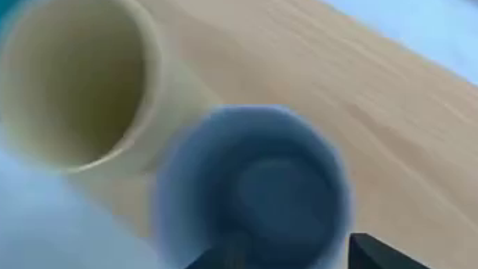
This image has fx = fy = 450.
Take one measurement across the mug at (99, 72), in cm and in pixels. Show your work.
True span: about 7.5 cm
Edges: (19, 153), (151, 21)
Apparent span = sqrt((151 - 19)^2 + (153 - 21)^2) = 187 px
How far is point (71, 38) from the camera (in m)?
0.19
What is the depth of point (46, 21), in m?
0.18
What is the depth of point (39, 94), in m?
0.19
